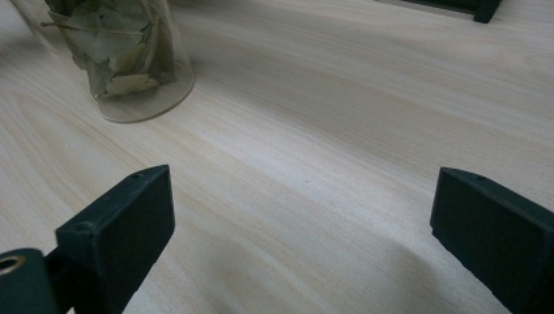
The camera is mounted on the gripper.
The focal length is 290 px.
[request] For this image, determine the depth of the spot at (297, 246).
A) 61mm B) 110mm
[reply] B
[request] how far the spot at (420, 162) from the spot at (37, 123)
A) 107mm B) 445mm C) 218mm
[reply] C
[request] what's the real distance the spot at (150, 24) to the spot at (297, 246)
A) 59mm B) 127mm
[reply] B
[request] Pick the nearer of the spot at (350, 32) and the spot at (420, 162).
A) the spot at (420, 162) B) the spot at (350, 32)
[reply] A
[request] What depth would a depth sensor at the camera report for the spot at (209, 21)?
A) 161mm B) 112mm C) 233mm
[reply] C
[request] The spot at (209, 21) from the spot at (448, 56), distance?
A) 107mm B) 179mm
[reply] B
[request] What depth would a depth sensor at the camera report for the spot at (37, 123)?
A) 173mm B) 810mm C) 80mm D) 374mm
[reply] A
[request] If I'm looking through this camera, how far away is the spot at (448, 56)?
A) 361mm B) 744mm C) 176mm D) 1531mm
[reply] C
